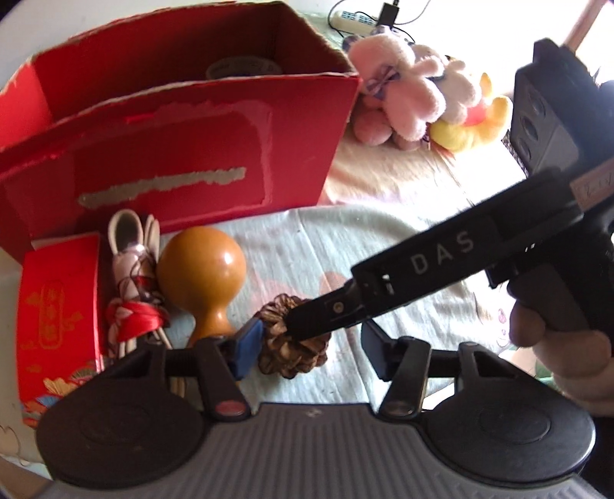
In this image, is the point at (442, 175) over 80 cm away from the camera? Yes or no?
No.
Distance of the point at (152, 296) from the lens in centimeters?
~14.6 cm.
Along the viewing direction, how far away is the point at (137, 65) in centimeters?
~20.8 cm.
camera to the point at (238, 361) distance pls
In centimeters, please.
~9.8 cm.
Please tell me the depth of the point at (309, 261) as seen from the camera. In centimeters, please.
~22.3 cm.
